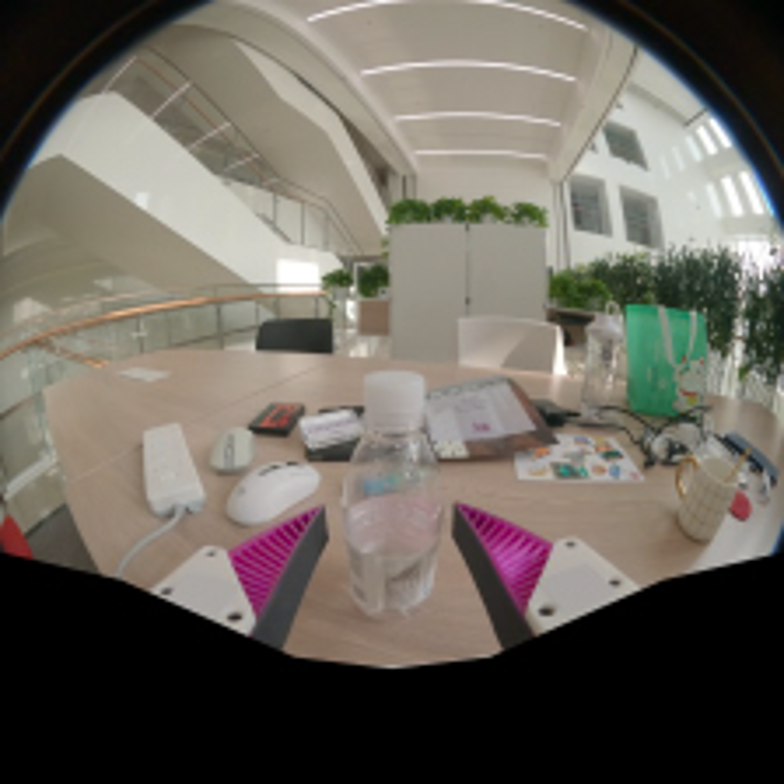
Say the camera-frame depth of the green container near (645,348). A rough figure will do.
Around 50 centimeters.
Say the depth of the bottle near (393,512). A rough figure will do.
Around 14 centimeters.
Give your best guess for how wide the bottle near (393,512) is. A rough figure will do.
My estimate is 5 centimeters.
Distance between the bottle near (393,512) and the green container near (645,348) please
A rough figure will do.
Estimated: 68 centimeters.
